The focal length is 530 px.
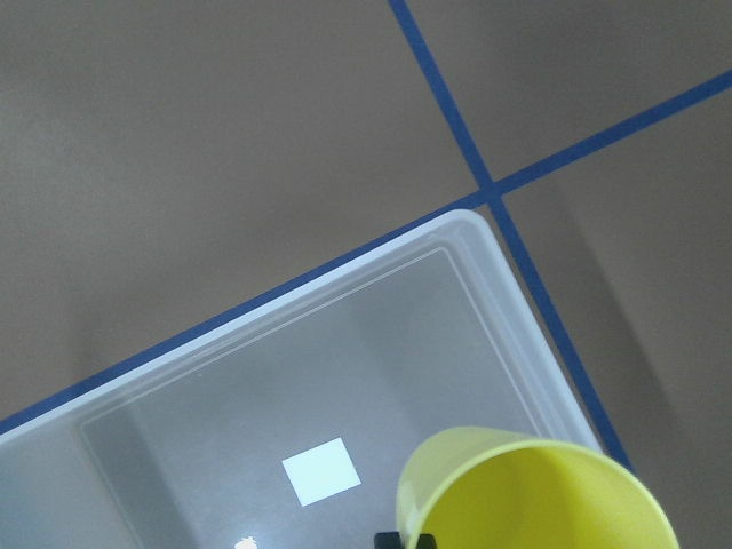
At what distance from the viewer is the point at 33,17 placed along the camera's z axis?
358 millimetres

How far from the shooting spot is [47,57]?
1.176 feet

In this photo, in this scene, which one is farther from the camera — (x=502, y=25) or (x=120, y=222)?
(x=120, y=222)

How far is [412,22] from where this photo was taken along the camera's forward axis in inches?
13.33

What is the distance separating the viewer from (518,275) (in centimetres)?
33.9

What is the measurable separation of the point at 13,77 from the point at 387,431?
1.145 ft

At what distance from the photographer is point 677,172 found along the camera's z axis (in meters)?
0.330

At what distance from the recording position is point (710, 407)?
0.334 m

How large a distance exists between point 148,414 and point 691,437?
355 millimetres

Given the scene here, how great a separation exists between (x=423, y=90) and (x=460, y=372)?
0.182m

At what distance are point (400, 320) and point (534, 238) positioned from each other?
0.100 metres

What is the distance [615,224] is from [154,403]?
1.061 feet

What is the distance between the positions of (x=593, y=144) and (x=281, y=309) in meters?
0.223

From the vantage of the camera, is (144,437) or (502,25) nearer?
(502,25)

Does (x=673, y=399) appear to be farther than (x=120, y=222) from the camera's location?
No

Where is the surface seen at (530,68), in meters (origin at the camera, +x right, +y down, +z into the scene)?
(0.103, -0.132, 0.334)

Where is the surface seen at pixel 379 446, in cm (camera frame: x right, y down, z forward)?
(0.8, 11.1, 35.0)

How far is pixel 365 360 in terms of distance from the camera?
0.348m

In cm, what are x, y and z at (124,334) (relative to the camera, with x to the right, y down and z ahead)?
(-16.5, 3.9, 36.2)

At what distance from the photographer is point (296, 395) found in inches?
13.94

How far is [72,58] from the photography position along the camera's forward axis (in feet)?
1.172
